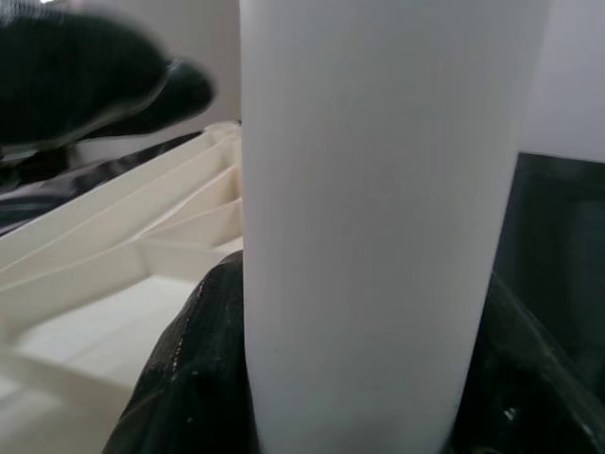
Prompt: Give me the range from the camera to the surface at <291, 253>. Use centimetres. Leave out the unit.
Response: 5.2

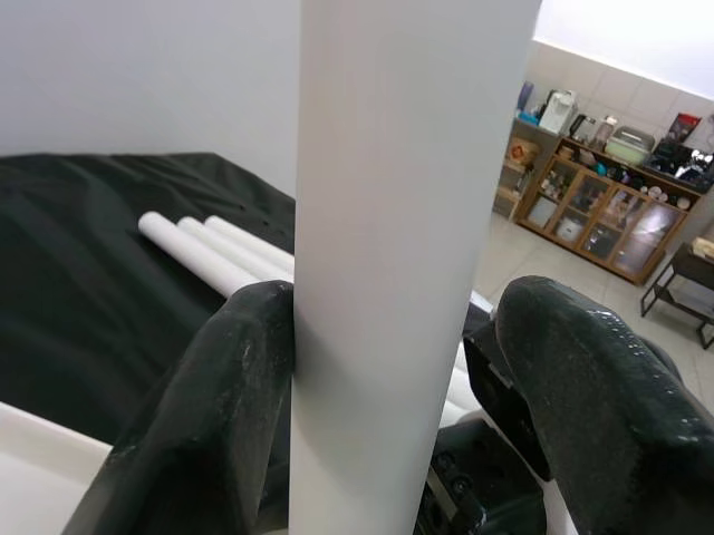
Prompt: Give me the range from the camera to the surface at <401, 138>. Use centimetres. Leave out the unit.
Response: 7.1

